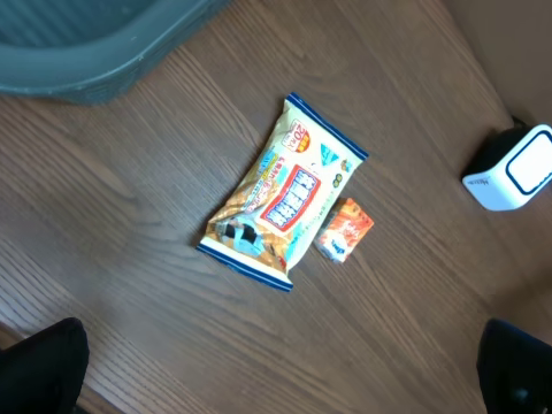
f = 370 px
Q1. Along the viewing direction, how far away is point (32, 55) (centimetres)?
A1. 28.0

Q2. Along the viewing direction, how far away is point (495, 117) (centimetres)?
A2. 62.7

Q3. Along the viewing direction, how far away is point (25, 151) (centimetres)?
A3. 38.2

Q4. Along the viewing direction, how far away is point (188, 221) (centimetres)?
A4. 44.5

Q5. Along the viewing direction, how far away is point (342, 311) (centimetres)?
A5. 52.7

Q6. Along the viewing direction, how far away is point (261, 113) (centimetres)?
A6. 47.5

